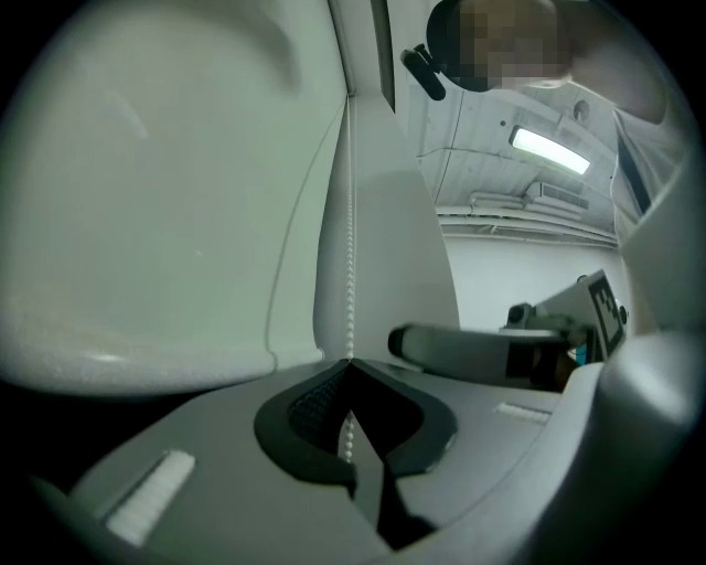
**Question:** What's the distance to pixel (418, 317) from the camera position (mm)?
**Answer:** Somewhere near 218 mm.

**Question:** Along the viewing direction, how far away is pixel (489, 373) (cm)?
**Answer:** About 6.5 cm from the camera.

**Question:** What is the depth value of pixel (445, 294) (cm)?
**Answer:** About 22.2 cm.

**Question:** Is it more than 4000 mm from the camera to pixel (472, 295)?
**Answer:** no

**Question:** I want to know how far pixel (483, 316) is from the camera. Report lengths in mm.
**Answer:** It's about 1603 mm away.

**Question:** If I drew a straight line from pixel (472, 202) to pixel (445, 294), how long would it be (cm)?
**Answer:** Roughly 194.9 cm.

